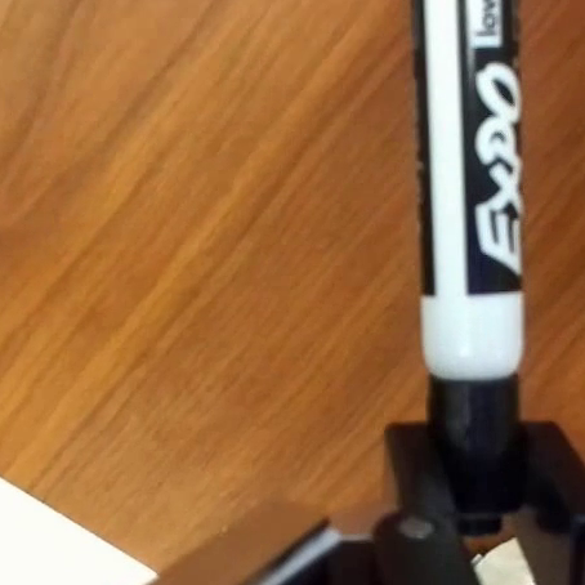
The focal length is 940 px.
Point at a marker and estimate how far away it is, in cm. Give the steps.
Location: (468, 144)
Opposite edges: (421, 197), (520, 195)
Span in pixels = sqrt((520 - 421)^2 + (197 - 195)^2) = 99 px
Physical span: about 1.5 cm
Depth = focal length * physical span / span in pixels = 940 * 1.5 / 99 = 14.2 cm
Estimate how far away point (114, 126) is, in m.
0.26
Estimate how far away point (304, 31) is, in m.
0.24
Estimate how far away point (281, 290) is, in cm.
28.1
